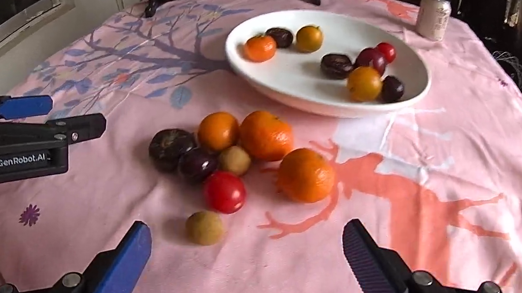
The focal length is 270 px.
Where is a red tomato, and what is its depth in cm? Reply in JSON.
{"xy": [224, 190], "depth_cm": 18.4}
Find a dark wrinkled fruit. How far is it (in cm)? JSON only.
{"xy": [168, 146], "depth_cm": 21.7}
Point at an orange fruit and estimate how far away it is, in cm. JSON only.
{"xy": [265, 136], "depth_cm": 20.5}
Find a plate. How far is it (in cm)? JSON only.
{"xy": [292, 78], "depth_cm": 30.1}
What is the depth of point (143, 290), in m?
0.154
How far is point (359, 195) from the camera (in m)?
0.199
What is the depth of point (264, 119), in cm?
21.2
